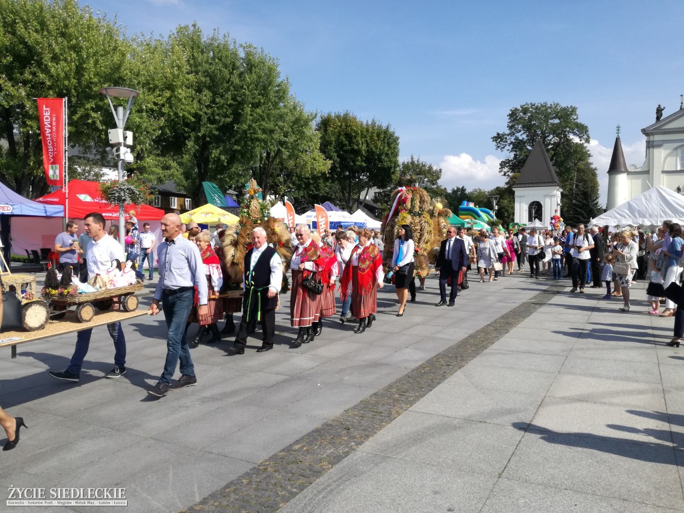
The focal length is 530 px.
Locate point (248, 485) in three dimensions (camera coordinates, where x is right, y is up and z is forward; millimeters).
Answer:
(-637, -1568, 3637)

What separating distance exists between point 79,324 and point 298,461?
2.55m

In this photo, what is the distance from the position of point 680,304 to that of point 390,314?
16.8ft

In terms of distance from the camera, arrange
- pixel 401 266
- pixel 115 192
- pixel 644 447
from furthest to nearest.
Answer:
pixel 115 192 > pixel 401 266 > pixel 644 447

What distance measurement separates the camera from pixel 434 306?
1205 cm

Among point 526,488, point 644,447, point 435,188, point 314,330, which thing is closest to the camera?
point 526,488

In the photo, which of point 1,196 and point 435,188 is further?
point 435,188

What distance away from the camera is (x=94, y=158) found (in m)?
29.5

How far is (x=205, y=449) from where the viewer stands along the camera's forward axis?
13.9 feet

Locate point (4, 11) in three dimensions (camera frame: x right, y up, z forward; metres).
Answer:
(-13.27, 9.65, 20.92)

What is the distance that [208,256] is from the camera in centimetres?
767

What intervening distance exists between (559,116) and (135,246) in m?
66.0

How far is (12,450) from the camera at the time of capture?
4.23 metres

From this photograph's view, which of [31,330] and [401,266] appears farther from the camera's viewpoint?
[401,266]

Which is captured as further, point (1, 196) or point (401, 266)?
point (1, 196)

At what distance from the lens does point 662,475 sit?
369cm

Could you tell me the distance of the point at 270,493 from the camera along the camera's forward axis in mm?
3535

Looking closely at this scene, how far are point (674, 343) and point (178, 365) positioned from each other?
22.6 feet

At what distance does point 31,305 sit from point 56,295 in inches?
26.3

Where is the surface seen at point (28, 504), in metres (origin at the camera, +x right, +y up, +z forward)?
(-2.01, -1.59, 3.41)

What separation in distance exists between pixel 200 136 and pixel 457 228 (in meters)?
19.0

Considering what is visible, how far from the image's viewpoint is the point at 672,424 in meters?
4.66

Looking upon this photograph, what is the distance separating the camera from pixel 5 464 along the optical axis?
398 centimetres
